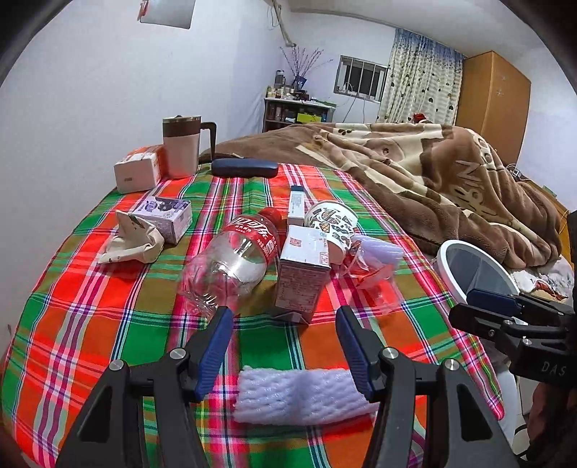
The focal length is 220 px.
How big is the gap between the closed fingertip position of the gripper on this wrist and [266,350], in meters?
0.065

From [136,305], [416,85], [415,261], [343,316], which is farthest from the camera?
[416,85]

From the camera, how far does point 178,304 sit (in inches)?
7.58

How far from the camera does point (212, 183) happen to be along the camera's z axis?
405mm

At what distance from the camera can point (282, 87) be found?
1989 millimetres

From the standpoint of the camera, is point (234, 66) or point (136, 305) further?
point (234, 66)

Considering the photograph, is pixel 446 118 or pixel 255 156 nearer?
pixel 255 156

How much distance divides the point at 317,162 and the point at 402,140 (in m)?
0.587

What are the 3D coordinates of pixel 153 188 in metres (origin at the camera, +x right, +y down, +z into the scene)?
(-0.263, -0.128, 0.370)

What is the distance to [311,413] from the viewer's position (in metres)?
0.112

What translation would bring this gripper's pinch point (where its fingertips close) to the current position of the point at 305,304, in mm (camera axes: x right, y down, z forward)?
(16, 7, 47)

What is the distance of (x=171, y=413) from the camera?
45 mm

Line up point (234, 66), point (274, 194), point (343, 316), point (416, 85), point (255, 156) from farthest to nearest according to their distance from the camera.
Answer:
point (416, 85) → point (234, 66) → point (255, 156) → point (274, 194) → point (343, 316)

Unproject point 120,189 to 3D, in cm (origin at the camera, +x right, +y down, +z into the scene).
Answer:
(-33.5, -12.8, 34.4)

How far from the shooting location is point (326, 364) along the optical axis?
6.58 inches

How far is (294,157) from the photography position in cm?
64.1

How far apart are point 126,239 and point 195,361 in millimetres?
226

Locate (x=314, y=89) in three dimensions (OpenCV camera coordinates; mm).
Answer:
(340, -1955, 2118)

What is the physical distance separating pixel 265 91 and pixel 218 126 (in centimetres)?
90.3

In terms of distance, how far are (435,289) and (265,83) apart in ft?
8.077

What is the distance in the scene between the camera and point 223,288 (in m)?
0.171

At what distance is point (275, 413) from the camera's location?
0.107m

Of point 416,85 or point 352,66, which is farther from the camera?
point 352,66

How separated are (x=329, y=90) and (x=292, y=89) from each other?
0.446 meters

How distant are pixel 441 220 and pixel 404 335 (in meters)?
0.539

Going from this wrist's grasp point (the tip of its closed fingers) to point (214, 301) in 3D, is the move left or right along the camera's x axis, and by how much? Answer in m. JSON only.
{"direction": "left", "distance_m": 0.057}

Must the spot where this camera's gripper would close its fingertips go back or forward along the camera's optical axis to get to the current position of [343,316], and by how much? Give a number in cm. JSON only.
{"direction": "back", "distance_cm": 2.5}
